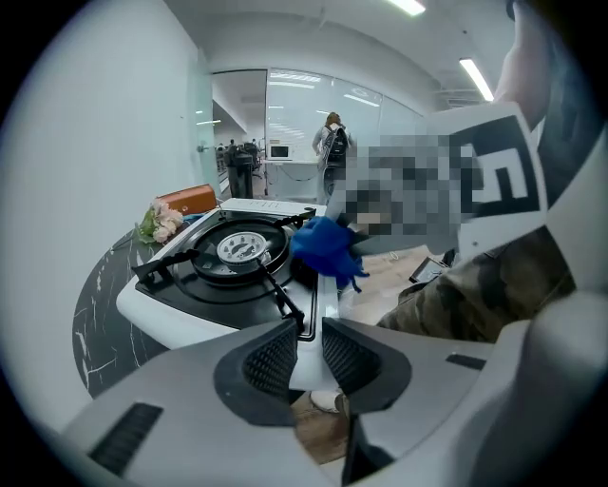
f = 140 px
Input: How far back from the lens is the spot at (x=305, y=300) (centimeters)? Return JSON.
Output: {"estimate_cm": 13.0}
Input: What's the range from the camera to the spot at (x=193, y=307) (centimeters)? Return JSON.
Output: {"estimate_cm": 10.6}
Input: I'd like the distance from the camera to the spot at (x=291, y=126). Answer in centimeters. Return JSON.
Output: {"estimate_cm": 212.8}
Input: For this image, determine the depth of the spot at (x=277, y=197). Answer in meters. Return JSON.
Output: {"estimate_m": 2.549}
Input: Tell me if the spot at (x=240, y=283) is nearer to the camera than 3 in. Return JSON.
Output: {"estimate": false}
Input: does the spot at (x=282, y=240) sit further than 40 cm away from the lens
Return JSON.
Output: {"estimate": false}
